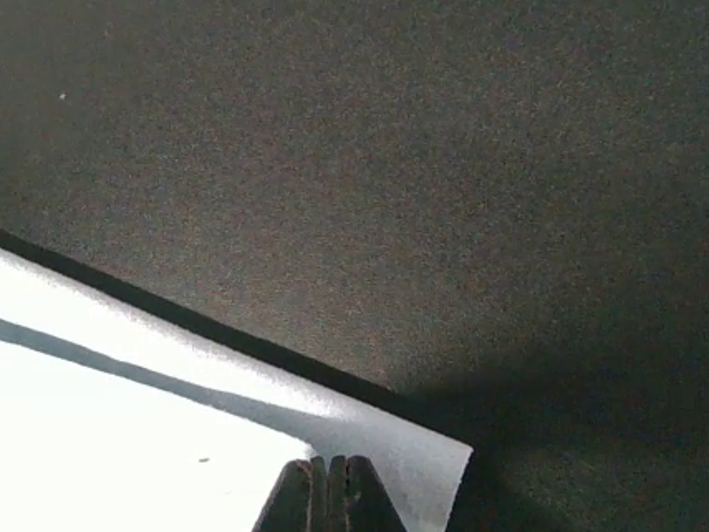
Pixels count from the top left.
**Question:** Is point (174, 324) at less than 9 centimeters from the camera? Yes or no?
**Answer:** no

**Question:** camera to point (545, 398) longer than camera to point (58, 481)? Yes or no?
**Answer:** no

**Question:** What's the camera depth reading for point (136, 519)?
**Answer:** 11.6 centimeters

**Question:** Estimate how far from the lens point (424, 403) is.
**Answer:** 10.3 centimeters

